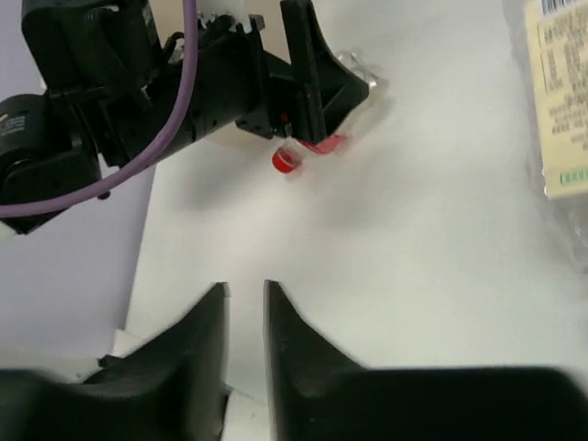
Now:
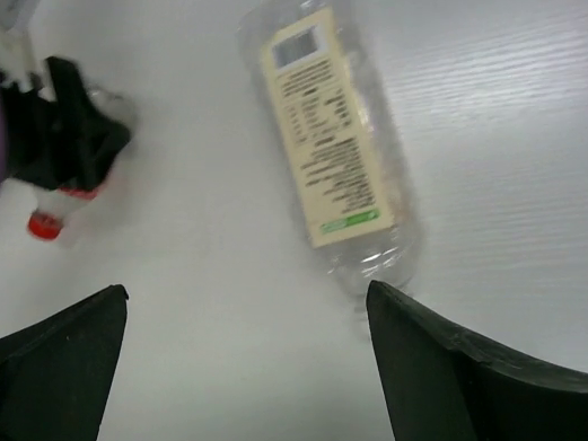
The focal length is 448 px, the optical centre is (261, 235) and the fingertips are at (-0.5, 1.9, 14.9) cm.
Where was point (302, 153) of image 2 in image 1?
[555, 97]
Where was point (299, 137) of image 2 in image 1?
[554, 80]
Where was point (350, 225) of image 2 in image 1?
out of view
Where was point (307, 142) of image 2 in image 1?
[563, 85]
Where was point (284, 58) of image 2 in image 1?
[554, 3]
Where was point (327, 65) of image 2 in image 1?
out of view
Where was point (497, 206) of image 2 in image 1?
out of view
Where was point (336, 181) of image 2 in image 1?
out of view
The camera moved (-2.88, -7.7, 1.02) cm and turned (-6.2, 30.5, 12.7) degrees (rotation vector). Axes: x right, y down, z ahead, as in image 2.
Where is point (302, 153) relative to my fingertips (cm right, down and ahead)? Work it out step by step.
Same point in image 1: (555, 97)
Lens distortion: small
With the camera's turn undone = (555, 97) rotated by (6.2, -30.5, -12.7) degrees = (253, 37)
Parallax in y = 37 - 153 = -116 px
Pixels from centre = 37 - 235 = -198 px
Depth = (focal length * move down - pixels from centre * move ahead) / parallax = (448 * (-7.7) - (-198) * 1.02) / (-116) = (-3449.6 - (-201.96)) / (-116) = -3247.64 / (-116) = 28.0 cm
Right of the camera = (x - centre x) * depth / focal length = (302 - 261) * 28.0 / 448 = 2.6 cm
Down from the camera = (y - centre y) * depth / focal length = (153 - 235) * 28.0 / 448 = -5.1 cm
Offset = (right, down, depth) - fingertips = (2.6, -5.1, 28.0) - (-0.5, 1.9, 14.9) = (3.1, -7.0, 13.1) cm
Between the fingers? no
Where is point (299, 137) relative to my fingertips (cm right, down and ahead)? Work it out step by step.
Same point in image 1: (554, 80)
Lens distortion: small
With the camera's turn undone = (554, 80) rotated by (6.2, -30.5, -12.7) degrees = (250, 21)
Parallax in y = 21 - 137 = -116 px
Pixels from centre = 21 - 235 = -214 px
Depth = (focal length * move down - pixels from centre * move ahead) / parallax = (448 * (-7.7) - (-214) * 1.02) / (-116) = (-3449.6 - (-218.28)) / (-116) = -3231.32 / (-116) = 27.9 cm
Right of the camera = (x - centre x) * depth / focal length = (299 - 261) * 27.9 / 448 = 2.4 cm
Down from the camera = (y - centre y) * depth / focal length = (137 - 235) * 27.9 / 448 = -6.1 cm
Offset = (right, down, depth) - fingertips = (2.4, -6.1, 27.9) - (-0.5, 1.9, 14.9) = (2.9, -8.0, 13.0) cm
Between the fingers? no
